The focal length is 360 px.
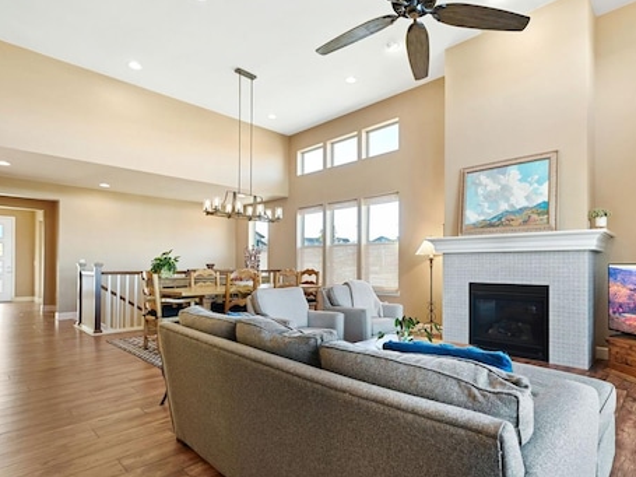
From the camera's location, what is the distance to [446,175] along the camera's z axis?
15.9 ft

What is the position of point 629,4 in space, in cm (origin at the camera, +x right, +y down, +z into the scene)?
(349, -259, 383)

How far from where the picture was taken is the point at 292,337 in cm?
155

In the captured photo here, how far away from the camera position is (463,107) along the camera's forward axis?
4704 mm

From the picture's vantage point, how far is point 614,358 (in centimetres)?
324

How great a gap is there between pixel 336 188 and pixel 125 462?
5823 millimetres

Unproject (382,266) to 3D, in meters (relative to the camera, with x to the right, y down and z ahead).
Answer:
(1.19, 0.52, 6.34)

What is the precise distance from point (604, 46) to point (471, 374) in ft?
16.0

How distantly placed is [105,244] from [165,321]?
23.1ft

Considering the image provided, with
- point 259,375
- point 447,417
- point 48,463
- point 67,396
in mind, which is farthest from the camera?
point 67,396

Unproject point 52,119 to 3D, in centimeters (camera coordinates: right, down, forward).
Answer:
(-362, -161, 554)

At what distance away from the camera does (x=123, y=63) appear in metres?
5.60

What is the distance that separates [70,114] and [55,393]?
414cm

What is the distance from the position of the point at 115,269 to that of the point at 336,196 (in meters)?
5.23

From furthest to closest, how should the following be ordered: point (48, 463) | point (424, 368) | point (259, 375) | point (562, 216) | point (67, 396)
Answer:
1. point (562, 216)
2. point (67, 396)
3. point (48, 463)
4. point (259, 375)
5. point (424, 368)

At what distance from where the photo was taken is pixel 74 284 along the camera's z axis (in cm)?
804

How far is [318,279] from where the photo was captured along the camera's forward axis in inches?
274

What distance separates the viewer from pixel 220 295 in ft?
18.5

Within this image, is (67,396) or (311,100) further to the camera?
(311,100)

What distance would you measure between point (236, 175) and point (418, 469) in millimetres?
6982

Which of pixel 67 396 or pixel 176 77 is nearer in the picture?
pixel 67 396

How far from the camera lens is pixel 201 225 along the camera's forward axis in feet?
32.0

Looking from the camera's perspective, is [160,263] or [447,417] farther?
[160,263]
